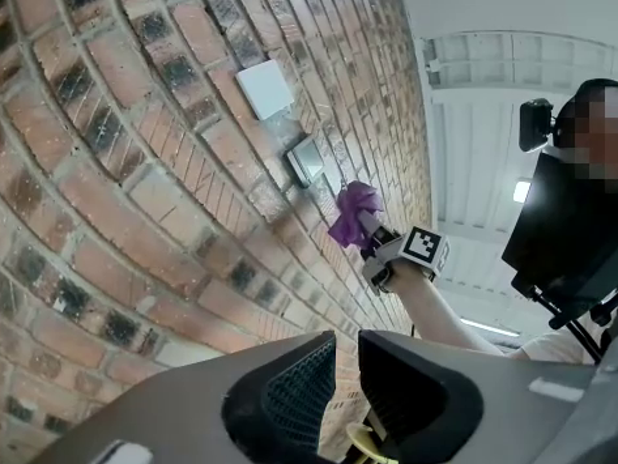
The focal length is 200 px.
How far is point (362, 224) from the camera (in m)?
0.407
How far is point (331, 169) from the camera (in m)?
0.484
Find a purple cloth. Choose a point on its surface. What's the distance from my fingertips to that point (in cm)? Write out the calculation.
Where the fingertips would meet: at (351, 315), depth ≈ 11.0 cm
Purple cloth: at (357, 198), depth ≈ 42.4 cm
Forward = object depth − fingertip depth = 42.4 − 11.0 = 31.4 cm
Right of the fingertips ≈ 3.5 cm
Down from the fingertips ≈ -11.1 cm
Straight-line distance = √(forward² + right² + down²) = √(31.4² + 3.5² + (-11.1)²) = 33.5 cm
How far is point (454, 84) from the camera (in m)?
1.125
